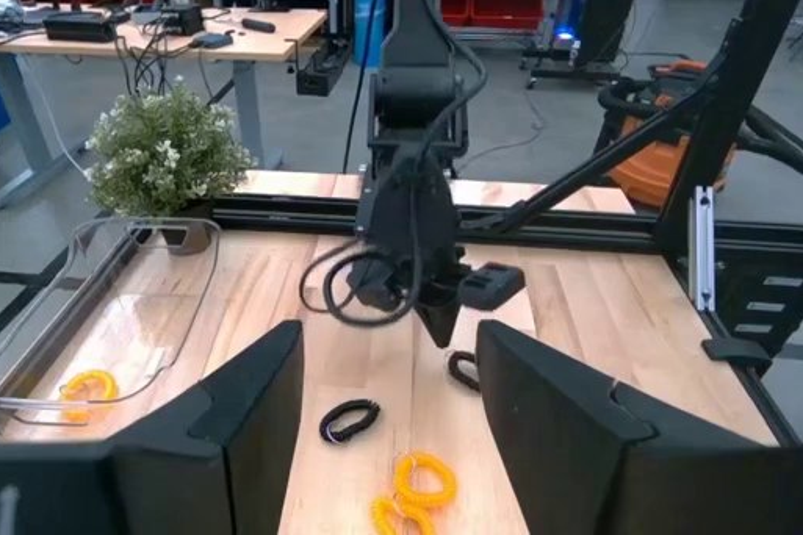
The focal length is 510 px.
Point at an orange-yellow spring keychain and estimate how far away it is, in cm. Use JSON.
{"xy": [410, 502], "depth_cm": 41.4}
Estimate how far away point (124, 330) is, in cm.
58.4
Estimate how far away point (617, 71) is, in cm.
350.8
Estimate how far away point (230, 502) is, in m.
0.060
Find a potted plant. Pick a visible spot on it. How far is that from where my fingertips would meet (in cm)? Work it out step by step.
Where the fingertips would meet: pixel (394, 346), depth ≈ 11.0 cm
Potted plant: pixel (174, 165), depth ≈ 57.6 cm
Ahead = object depth − fingertip depth = 57.6 − 11.0 = 46.6 cm
Right of the fingertips ≈ -20.6 cm
Down from the fingertips ≈ -12.5 cm
Distance = √(ahead² + right² + down²) = √(46.6² + (-20.6)² + (-12.5)²) = 52.5 cm
